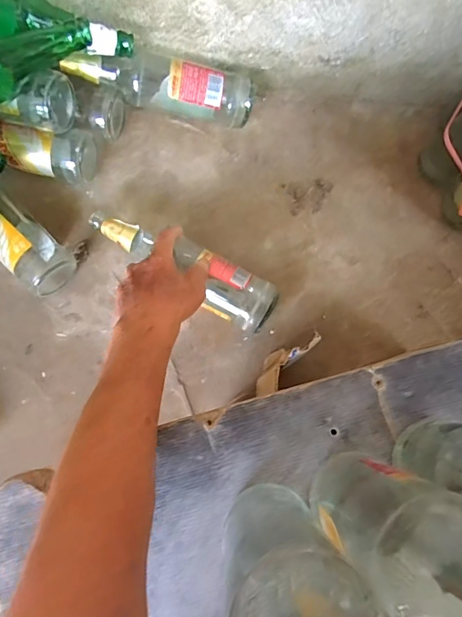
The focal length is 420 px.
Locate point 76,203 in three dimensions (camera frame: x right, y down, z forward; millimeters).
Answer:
(-226, -154, 615)

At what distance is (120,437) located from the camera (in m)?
0.256

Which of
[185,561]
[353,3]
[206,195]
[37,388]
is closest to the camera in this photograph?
[185,561]

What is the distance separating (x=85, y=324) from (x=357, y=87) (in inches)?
20.23

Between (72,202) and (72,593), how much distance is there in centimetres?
53.9

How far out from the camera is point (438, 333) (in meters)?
0.593

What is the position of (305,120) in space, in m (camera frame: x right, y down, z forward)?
(0.112, -0.283, 0.633)

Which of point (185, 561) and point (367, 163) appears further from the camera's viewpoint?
point (367, 163)

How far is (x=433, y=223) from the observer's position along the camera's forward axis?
63.0cm

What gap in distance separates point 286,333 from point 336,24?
390mm

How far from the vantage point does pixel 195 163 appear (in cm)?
61.9

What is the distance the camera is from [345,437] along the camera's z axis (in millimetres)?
342

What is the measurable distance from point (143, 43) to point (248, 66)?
0.470ft

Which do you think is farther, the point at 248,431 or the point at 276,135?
the point at 276,135

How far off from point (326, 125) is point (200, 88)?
20.4 centimetres

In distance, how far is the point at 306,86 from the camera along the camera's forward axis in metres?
0.615

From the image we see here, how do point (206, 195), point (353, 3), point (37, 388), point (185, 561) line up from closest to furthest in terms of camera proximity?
point (185, 561)
point (353, 3)
point (37, 388)
point (206, 195)

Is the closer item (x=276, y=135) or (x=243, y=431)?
(x=243, y=431)

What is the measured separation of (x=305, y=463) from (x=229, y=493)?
65 millimetres

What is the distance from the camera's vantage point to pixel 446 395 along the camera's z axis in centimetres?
35.1

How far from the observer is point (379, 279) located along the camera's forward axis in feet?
1.990

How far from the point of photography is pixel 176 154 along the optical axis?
2.036 ft

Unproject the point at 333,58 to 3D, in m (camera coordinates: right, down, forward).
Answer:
(0.138, -0.335, 0.563)
